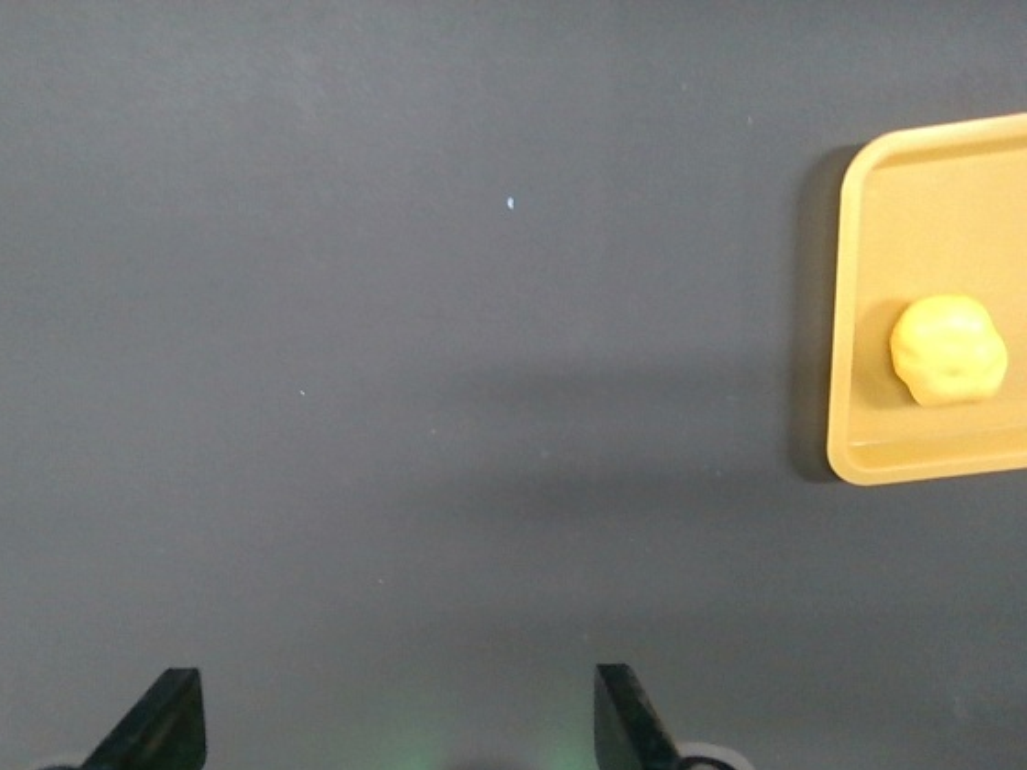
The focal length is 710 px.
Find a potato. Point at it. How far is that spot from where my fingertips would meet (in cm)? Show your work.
Where the fingertips would meet: pixel (401, 716), depth ≈ 16.4 cm
Potato: pixel (949, 351), depth ≈ 51.9 cm
Forward = object depth − fingertip depth = 51.9 − 16.4 = 35.5 cm
Right of the fingertips ≈ 38.1 cm
Down from the fingertips ≈ -13.4 cm
Straight-line distance = √(forward² + right² + down²) = √(35.5² + 38.1² + (-13.4)²) = 53.8 cm
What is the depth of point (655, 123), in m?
0.508
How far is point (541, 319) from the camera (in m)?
0.559
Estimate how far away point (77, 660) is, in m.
0.675
